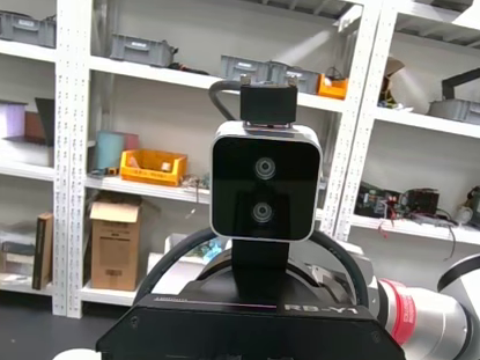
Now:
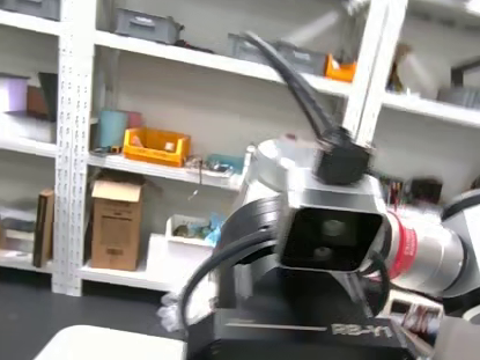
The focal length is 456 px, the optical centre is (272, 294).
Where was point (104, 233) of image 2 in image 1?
[103, 254]
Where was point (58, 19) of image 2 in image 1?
[54, 46]
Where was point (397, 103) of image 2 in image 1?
[390, 118]
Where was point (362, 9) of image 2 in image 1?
[352, 27]
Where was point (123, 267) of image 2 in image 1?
[122, 288]
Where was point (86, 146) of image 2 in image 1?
[83, 169]
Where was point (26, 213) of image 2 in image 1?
[25, 237]
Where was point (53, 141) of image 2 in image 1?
[51, 165]
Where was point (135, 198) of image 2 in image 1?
[133, 219]
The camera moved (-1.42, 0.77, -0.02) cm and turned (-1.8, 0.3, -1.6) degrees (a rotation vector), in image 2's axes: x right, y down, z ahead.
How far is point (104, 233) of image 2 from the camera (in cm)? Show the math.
In image 1: (103, 254)
Lens distortion: small
Without the rotation = (103, 254) rotated by (1.8, -0.3, 1.6) degrees = (101, 235)
Shift in x = 101 − 104 = -3 px, too small to triangulate
Estimated depth ≈ 249.7 cm
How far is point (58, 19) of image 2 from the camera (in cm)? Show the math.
In image 1: (54, 46)
Lens distortion: too large to triangulate
Estimated depth ≈ 209.4 cm
